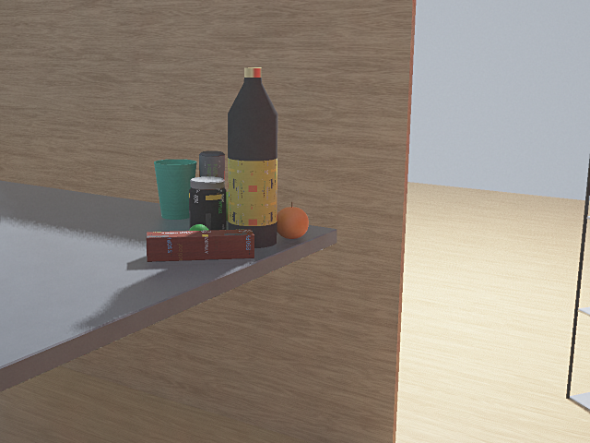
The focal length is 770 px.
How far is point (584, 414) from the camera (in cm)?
221.3
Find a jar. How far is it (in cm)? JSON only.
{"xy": [207, 203], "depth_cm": 140.7}
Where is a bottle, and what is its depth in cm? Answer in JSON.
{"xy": [253, 161], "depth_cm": 132.7}
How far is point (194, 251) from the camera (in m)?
1.276
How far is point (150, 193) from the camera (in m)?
2.162
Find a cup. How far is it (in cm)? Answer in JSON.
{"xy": [174, 186], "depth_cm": 155.5}
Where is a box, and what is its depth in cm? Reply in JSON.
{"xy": [199, 245], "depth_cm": 127.5}
